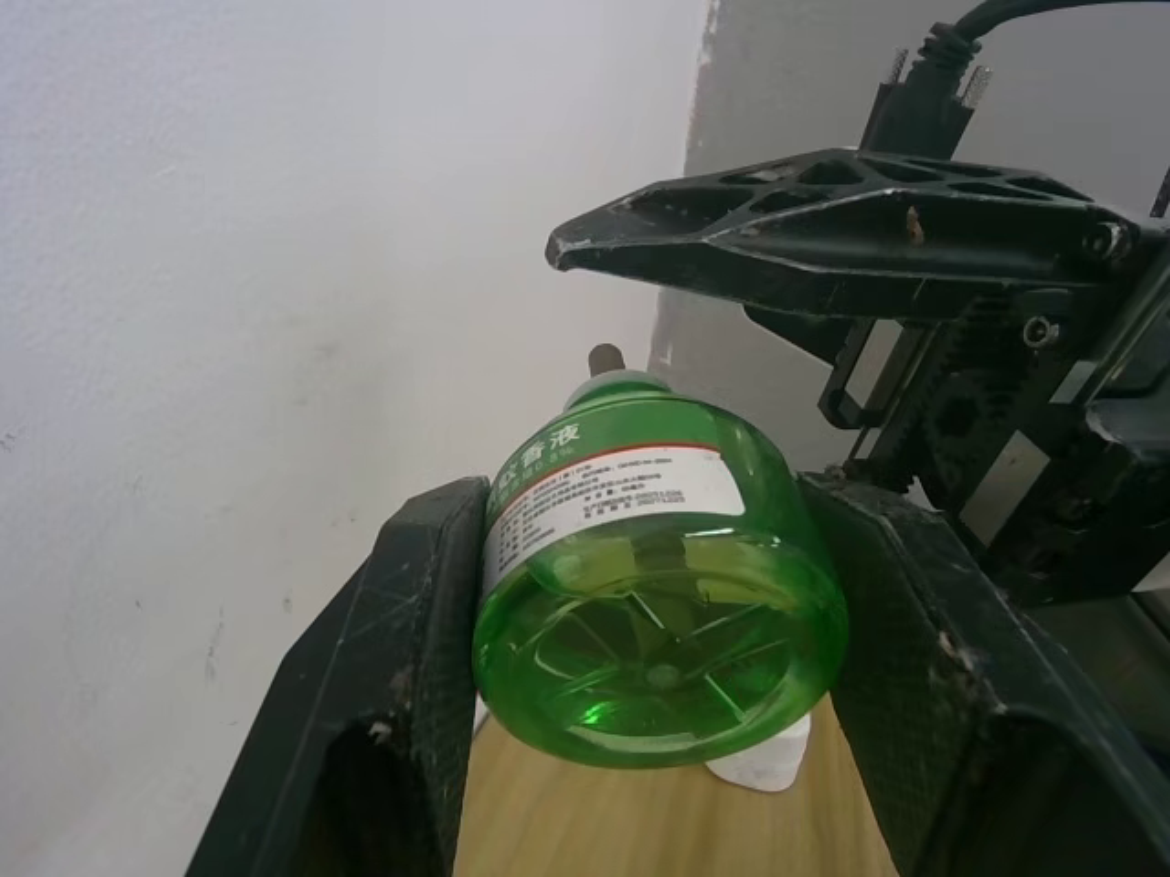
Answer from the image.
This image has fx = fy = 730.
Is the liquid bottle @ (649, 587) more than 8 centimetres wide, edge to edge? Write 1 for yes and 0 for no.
0
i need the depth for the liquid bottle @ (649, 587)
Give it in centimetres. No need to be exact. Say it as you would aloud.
Seven centimetres.
